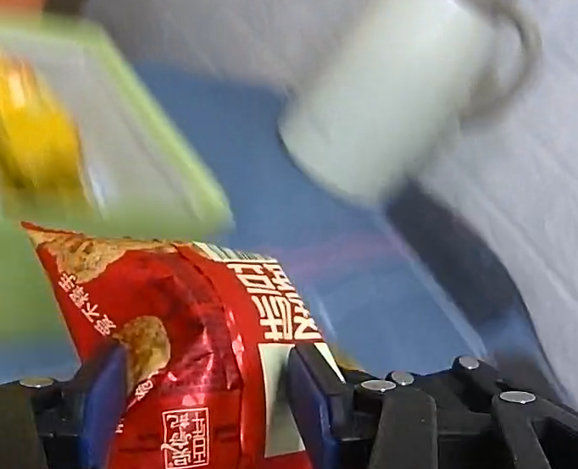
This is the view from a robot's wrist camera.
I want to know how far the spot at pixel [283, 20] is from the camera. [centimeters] approximately 80.0 centimeters
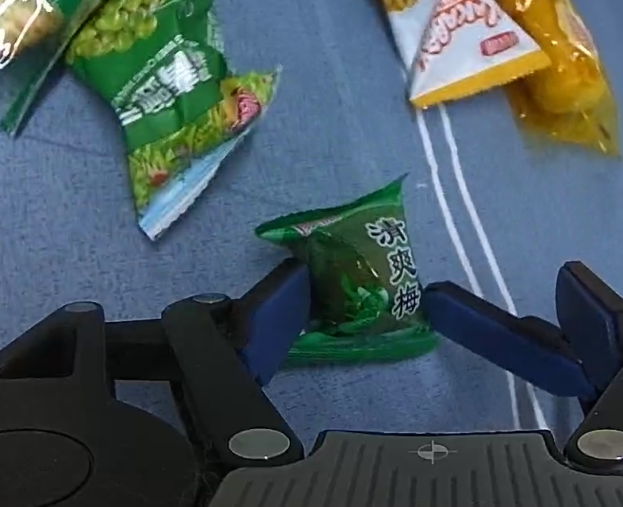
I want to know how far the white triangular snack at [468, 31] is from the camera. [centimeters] approximately 22.2 centimeters
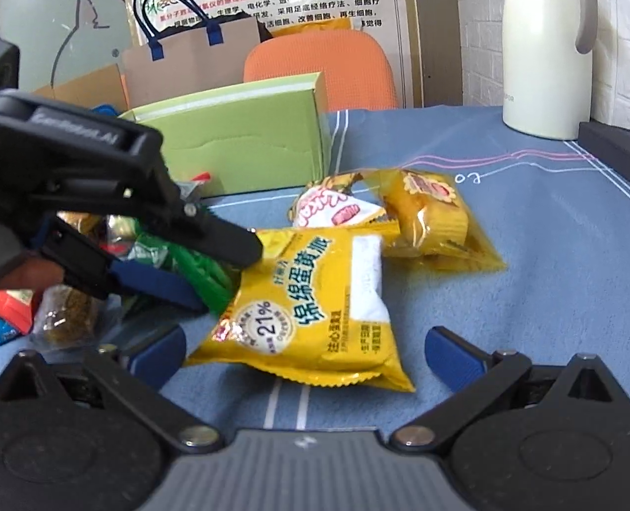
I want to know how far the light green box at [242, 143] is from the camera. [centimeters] approximately 33.4 centimeters
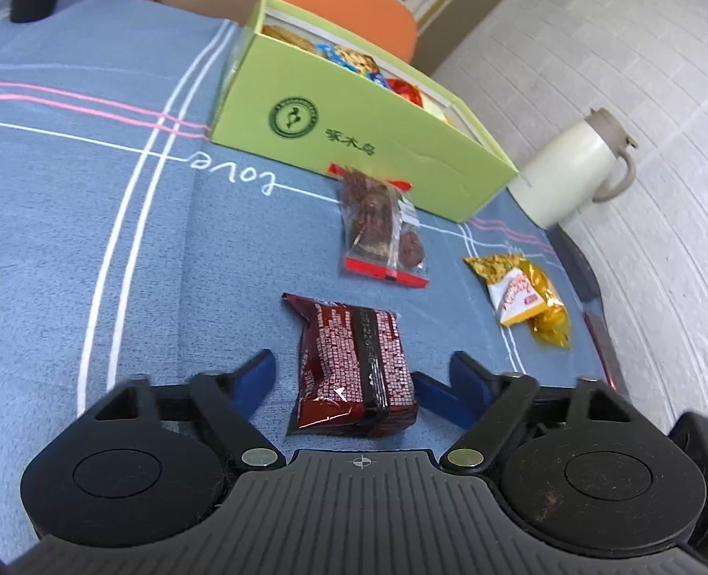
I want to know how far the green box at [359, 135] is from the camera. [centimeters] approximately 25.3 centimeters
